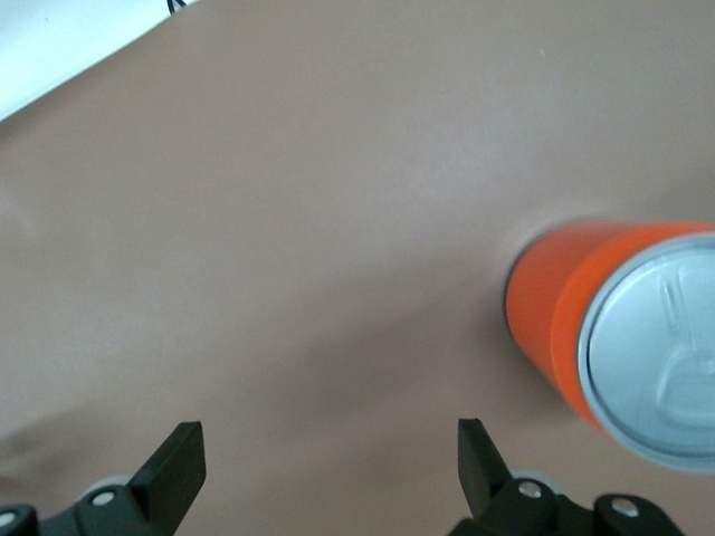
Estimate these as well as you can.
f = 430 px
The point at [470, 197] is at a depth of 496 mm.
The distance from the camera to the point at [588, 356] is 306 mm.
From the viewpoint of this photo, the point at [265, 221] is 529 mm away.
